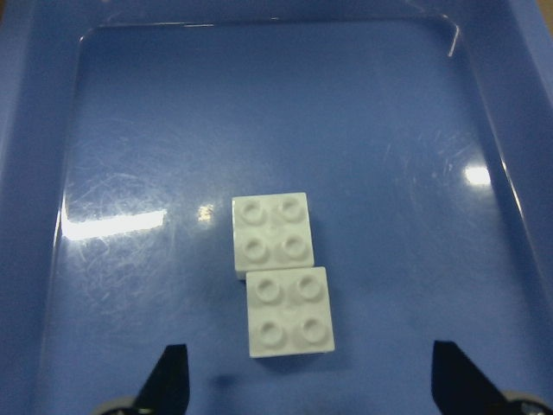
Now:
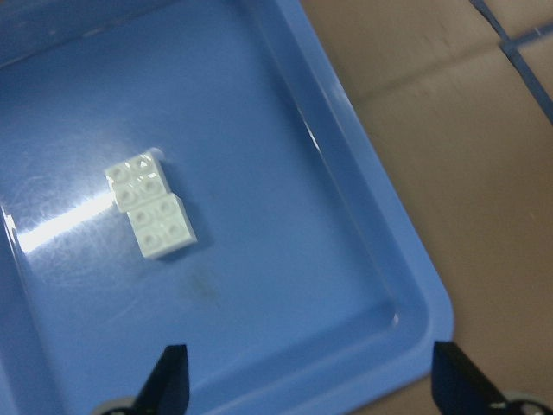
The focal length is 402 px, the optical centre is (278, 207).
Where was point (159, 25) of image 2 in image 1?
[350, 41]
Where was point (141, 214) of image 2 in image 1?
[267, 284]
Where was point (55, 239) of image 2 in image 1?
[120, 272]
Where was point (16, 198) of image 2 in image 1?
[89, 194]
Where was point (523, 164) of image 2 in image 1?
out of view
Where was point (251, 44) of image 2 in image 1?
[467, 100]
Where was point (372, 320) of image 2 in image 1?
out of view
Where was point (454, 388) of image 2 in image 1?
on the gripper
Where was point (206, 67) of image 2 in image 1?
[400, 108]
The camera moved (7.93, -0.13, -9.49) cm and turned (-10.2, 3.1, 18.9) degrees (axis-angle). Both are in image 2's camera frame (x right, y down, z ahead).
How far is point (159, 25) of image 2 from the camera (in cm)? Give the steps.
Match in image 1: (350, 41)
Lens distortion: small
Without the rotation = (350, 41) rotated by (10.2, -3.1, -18.9) degrees = (259, -61)
Shift in x = 259 − 159 = 100 px
Pixels from centre = 259 − 278 = -19 px
Depth = (focal length × move right − pixels from centre × move ahead) / shift = (402 × 7.93 − (-19) × (-9.49)) / 100 = (3187.86 − 180.31) / 100 = 3007.55 / 100 = 30.1 cm
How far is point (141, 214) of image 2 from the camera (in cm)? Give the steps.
Match in image 1: (267, 284)
Lens distortion: small
Without the rotation = (267, 284) rotated by (10.2, -3.1, -18.9) degrees = (259, 216)
Shift in x = 259 − 141 = 118 px
Pixels from centre = 259 − 278 = -19 px
Depth = (focal length × move right − pixels from centre × move ahead) / shift = (402 × 7.93 − (-19) × (-9.49)) / 118 = (3187.86 − 180.31) / 118 = 3007.55 / 118 = 25.5 cm
